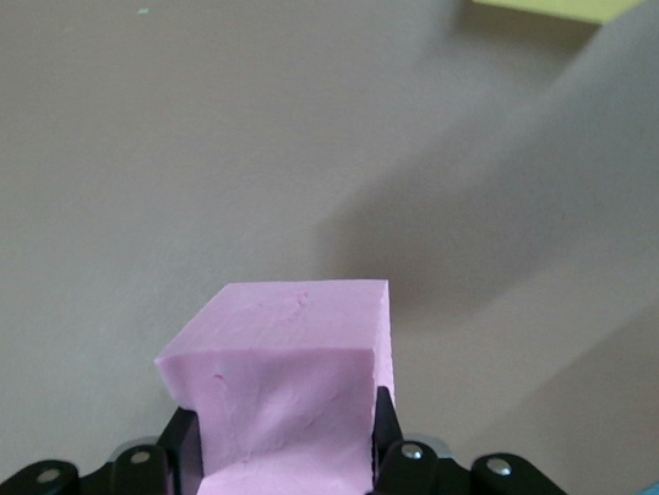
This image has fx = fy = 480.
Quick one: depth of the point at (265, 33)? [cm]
23.2
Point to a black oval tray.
not visible
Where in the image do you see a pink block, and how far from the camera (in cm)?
(279, 357), 12.5 centimetres
